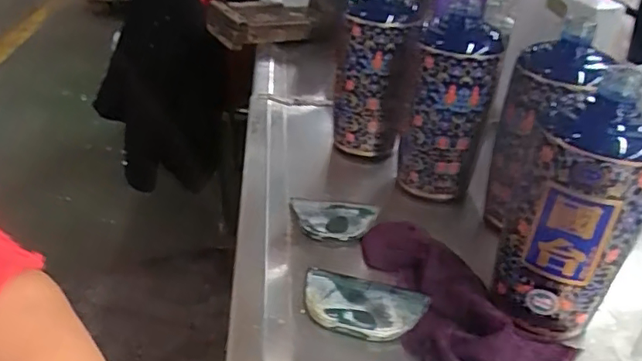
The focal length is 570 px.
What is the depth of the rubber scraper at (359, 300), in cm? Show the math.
Opposite edges: (305, 279), (427, 310)
Real size: about 9.4 cm
Apparent size = sqrt((427 - 305)^2 + (310 - 279)^2) = 126 px
Distance = focal length * real size / apparent size = 570 * 9.4 / 126 = 42.5 cm
